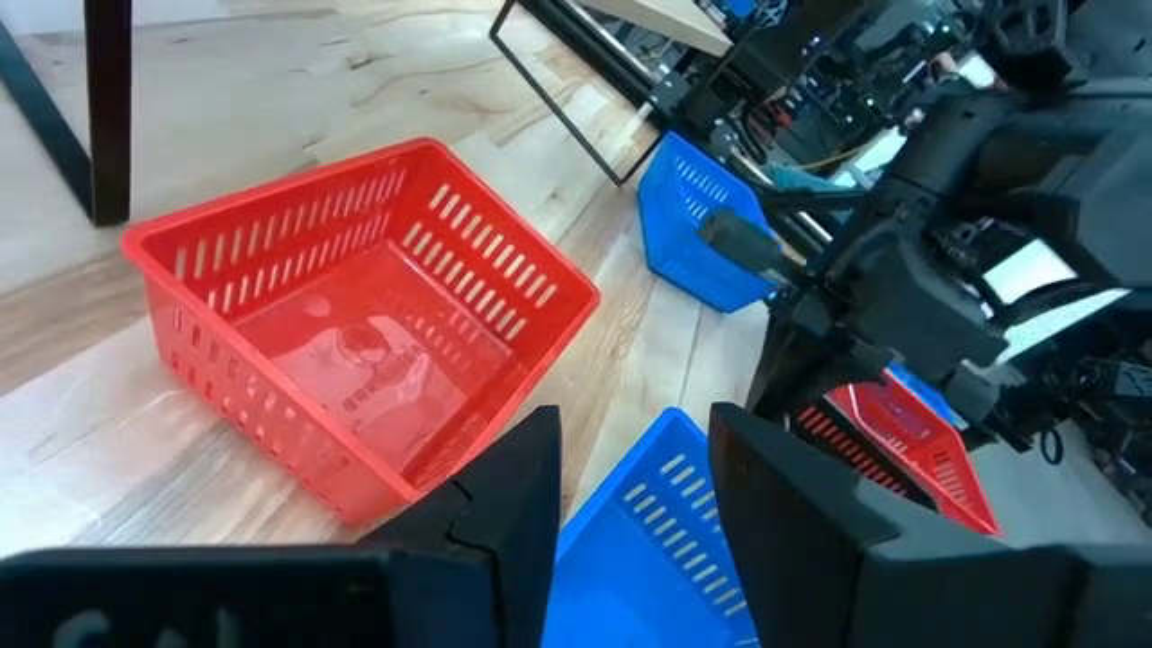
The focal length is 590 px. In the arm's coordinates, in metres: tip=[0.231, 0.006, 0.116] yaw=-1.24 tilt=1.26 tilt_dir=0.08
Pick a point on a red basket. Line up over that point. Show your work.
Red basket: at (369, 306)
Where the gripper would land: (357, 646)
Gap right in the image ≈ -0.036 m, ignoring height (the point only appears right of the landing spot because of the viewpoint)
Gap up in the image ≈ 0.139 m
Image right, in the arm's axes = (cos(yaw), sin(yaw)) = (cos(-1.24), sin(-1.24)) = (0.325, -0.946)
Image up, in the arm's axes = (-sin(yaw), cos(yaw)) = (0.946, 0.325)
Move = gap right × image right + gap up × image up = -0.036 × (0.325, -0.946) + 0.139 × (0.946, 0.325) = (0.120, 0.079) m
New position = tip + move = (0.231, 0.006) + (0.120, 0.079) = (0.351, 0.085) m
Length of the move = √(0.120² + 0.079²) = 0.144 m
Already lined up (within 0.02 m)? 0.144 ≥ 0.02, so no
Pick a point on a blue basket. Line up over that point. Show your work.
Blue basket: at (645, 584)
Where the gripper would land: (357, 646)
Gap right in the image ≈ 0.122 m
Gap up in the image ≈ 0.050 m
Image right, in the arm's axes = (cos(yaw), sin(yaw)) = (cos(-1.24), sin(-1.24)) = (0.325, -0.946)
Image up, in the arm's axes = (-sin(yaw), cos(yaw)) = (0.946, 0.325)
Move = gap right × image right + gap up × image up = 0.122 × (0.325, -0.946) + 0.050 × (0.946, 0.325) = (0.087, -0.099) m
New position = tip + move = (0.231, 0.006) + (0.087, -0.099) = (0.318, -0.093) m
Length of the move = √(0.087² + (-0.099)²) = 0.132 m
Already lined up (within 0.02 m)? 0.132 ≥ 0.02, so no
